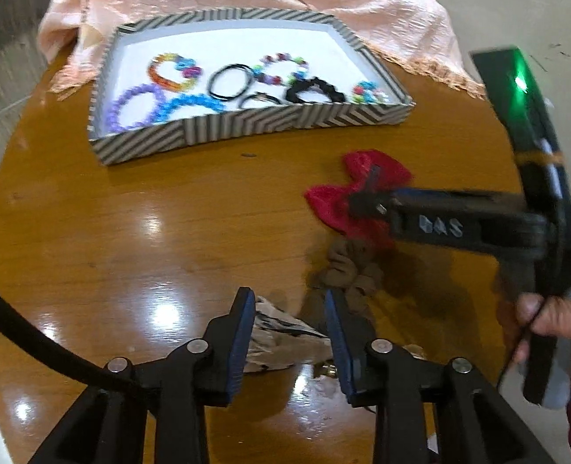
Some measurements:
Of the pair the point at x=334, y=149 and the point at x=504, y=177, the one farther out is the point at x=504, y=177.
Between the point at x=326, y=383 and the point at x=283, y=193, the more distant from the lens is the point at x=283, y=193.
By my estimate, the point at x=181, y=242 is 0.19 m from the camera.
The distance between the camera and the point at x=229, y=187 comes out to 0.21 m.
